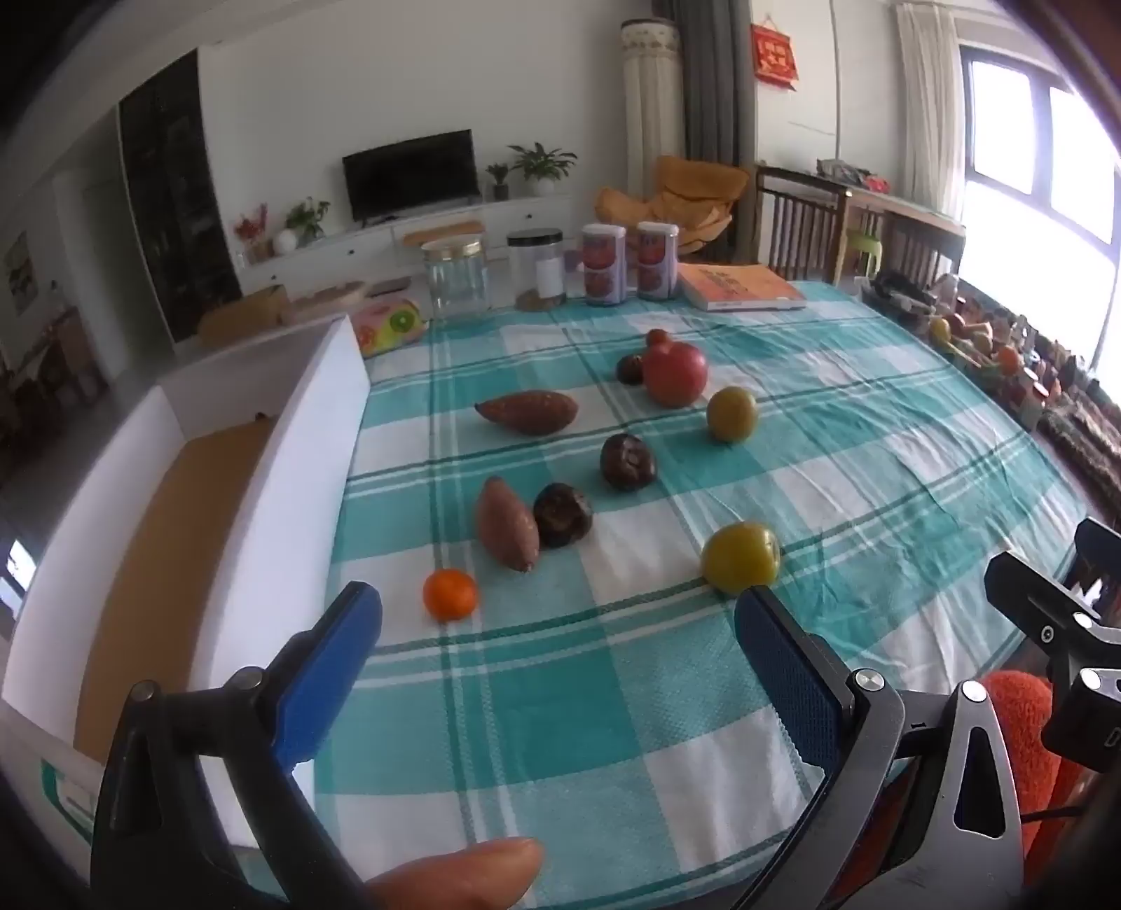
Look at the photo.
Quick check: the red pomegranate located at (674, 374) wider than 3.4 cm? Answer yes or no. yes
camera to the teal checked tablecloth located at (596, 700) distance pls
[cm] 21.6 cm
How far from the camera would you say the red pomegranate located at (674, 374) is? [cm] 38.6 cm
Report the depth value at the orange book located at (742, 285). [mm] 622 mm
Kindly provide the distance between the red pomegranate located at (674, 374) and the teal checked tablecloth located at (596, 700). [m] 0.289 m
